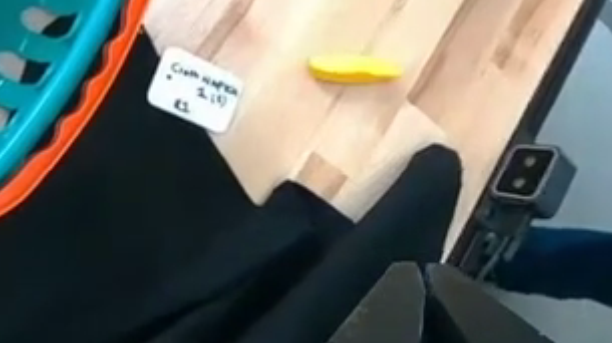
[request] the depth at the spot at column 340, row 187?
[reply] 0.434 m
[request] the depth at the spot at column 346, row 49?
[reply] 0.433 m
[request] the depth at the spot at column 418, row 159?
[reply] 0.444 m
